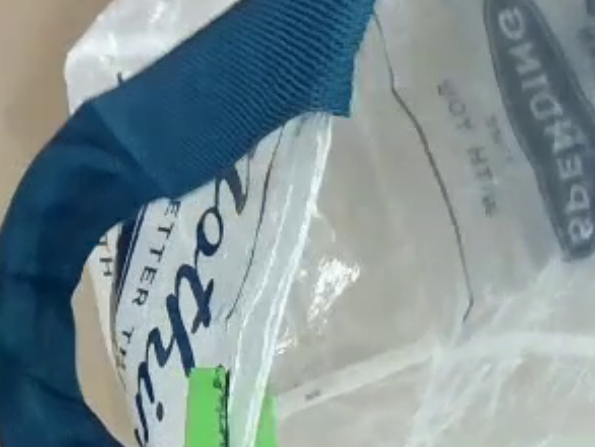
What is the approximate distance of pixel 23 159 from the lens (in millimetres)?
389

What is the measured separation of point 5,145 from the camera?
0.384 meters

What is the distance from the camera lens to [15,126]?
0.388 m

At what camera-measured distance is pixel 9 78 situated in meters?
0.390
